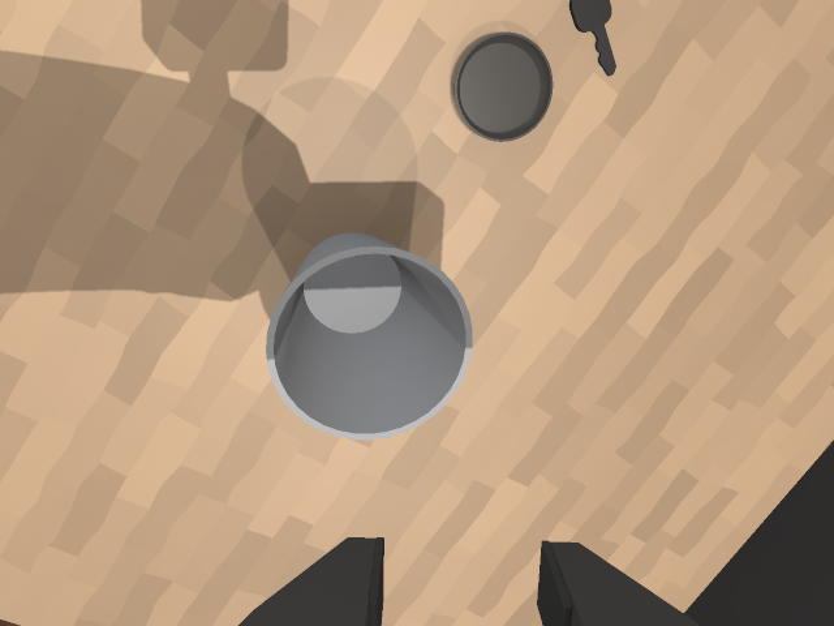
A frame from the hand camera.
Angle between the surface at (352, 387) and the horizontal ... 82 degrees
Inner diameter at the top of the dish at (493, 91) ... 5.1cm
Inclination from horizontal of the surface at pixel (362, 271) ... 0 degrees
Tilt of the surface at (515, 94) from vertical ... 90 degrees
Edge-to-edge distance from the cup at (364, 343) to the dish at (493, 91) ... 7.4cm
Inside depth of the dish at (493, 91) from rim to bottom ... 0.7cm
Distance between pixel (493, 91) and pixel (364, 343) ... 15.1cm
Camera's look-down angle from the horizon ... 68 degrees
